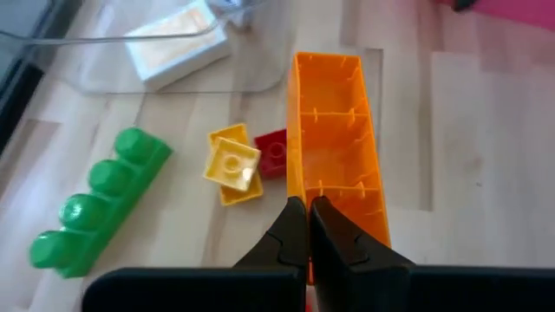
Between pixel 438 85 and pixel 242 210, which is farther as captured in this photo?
pixel 438 85

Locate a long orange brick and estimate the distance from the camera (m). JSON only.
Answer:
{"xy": [334, 147], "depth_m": 0.131}

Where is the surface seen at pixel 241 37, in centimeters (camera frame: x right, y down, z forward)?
(-4.0, -12.7, 29.4)

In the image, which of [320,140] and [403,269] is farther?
[320,140]

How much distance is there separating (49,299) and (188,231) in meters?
0.120

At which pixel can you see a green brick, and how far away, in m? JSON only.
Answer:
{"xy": [96, 208], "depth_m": 0.211}

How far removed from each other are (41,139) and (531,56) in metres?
0.473

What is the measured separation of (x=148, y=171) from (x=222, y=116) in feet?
0.265

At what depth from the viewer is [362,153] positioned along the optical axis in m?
0.119

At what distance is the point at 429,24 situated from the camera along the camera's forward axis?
278mm

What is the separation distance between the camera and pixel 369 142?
0.116 m

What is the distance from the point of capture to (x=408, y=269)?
1.44 inches

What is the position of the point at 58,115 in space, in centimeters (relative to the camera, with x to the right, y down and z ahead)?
(-22.7, -4.4, 28.4)

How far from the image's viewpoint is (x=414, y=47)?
0.270 m

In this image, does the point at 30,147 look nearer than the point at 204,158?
No

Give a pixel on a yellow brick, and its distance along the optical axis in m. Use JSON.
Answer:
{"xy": [232, 165], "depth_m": 0.202}

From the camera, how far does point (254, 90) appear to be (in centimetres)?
27.0

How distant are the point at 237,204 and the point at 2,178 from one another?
23.2 centimetres

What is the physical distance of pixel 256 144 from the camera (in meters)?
0.226

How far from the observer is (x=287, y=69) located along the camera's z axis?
0.275m

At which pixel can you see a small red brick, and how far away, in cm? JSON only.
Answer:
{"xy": [270, 154], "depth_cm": 22.4}
